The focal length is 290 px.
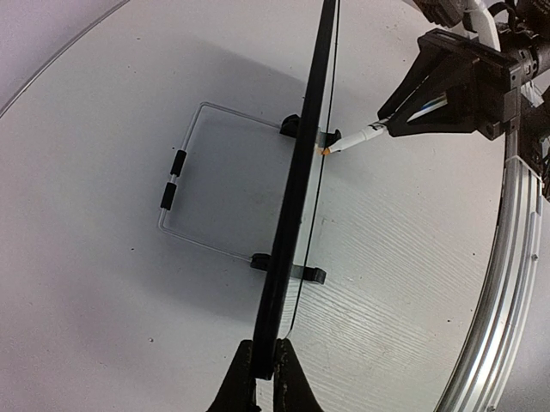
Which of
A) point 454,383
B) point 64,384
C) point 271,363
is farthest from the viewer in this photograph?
point 454,383

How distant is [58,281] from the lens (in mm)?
248

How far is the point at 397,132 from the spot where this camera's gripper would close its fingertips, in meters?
0.17

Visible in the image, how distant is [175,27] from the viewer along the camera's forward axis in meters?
0.38

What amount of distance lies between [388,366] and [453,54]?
30.6cm

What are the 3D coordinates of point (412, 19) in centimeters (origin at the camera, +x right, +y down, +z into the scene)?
(30.4, -38.2, 48.2)

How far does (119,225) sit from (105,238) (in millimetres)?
21

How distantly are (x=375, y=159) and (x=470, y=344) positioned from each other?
0.908 feet

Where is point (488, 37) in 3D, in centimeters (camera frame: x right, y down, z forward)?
(15.8, -11.7, 14.5)

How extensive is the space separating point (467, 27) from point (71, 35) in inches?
21.25

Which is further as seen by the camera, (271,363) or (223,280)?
(223,280)

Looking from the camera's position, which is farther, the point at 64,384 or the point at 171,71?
the point at 171,71

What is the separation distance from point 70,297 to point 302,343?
24.3 centimetres

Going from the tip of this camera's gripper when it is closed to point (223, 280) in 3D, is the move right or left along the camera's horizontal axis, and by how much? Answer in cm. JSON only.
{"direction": "left", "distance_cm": 4.3}

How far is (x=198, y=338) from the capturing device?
255 mm

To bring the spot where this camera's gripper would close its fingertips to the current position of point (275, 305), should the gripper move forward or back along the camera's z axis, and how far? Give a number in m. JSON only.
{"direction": "back", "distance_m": 0.024}

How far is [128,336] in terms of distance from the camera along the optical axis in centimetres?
24.4

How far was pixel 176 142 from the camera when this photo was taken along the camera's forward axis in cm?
31.6

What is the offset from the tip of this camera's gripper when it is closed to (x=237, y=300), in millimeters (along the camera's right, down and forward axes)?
(-29, 45, 179)

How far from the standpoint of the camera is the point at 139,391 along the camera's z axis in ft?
0.75

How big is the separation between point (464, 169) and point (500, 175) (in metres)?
0.10

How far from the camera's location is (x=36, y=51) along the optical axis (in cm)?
31.5

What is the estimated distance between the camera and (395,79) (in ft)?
1.32

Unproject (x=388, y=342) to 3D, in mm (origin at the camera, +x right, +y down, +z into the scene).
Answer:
(133, 156, 276)

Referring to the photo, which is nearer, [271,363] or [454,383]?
[271,363]

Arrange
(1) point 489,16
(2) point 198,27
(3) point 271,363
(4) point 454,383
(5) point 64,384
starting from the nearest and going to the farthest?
(3) point 271,363 → (1) point 489,16 → (5) point 64,384 → (4) point 454,383 → (2) point 198,27

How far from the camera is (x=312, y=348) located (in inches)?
10.47
